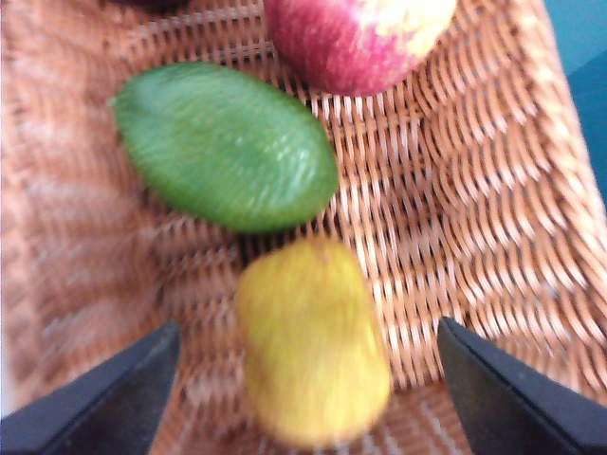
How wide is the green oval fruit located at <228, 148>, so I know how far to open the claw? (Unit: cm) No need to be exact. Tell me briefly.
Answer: It's about 5 centimetres across.
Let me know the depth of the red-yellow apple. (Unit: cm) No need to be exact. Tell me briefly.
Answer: The camera is 14 centimetres from the red-yellow apple.
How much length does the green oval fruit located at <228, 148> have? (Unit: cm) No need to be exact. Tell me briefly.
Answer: My estimate is 9 centimetres.
